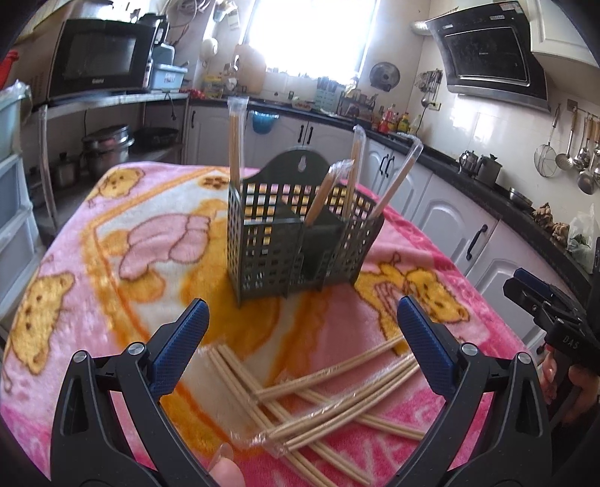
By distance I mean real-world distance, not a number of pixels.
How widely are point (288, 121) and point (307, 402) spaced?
152.7 centimetres

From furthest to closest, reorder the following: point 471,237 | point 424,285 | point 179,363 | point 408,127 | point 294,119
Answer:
point 408,127
point 294,119
point 471,237
point 424,285
point 179,363

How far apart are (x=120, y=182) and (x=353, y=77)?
2049 millimetres

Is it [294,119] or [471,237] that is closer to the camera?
[471,237]

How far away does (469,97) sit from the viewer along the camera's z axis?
1039 mm

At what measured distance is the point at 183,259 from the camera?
0.283m

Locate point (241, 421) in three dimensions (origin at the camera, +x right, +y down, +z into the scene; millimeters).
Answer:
(-48, 150, 142)

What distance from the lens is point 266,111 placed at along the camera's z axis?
1.328 metres

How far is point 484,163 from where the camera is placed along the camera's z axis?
2.815ft

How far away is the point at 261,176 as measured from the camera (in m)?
0.252

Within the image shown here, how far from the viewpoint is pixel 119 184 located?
0.413m

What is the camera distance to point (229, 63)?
1302 mm

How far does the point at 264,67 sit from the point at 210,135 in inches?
33.81

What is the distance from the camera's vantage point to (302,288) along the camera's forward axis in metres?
0.285

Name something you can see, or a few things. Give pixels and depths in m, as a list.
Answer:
- caddy [300,240]: 0.230 m

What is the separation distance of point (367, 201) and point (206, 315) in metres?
0.246

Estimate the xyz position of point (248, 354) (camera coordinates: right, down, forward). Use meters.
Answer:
(-0.049, 0.112, 0.199)
